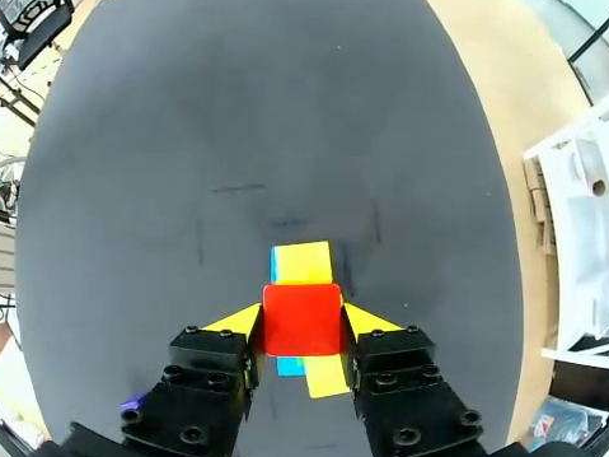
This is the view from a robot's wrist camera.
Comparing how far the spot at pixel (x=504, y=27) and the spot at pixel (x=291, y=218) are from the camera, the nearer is the spot at pixel (x=291, y=218).
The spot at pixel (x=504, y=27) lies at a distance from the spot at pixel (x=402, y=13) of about 217.5 centimetres.
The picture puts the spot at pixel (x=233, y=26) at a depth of 27.7 centimetres.
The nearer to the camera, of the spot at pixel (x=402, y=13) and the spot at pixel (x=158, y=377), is the spot at pixel (x=158, y=377).
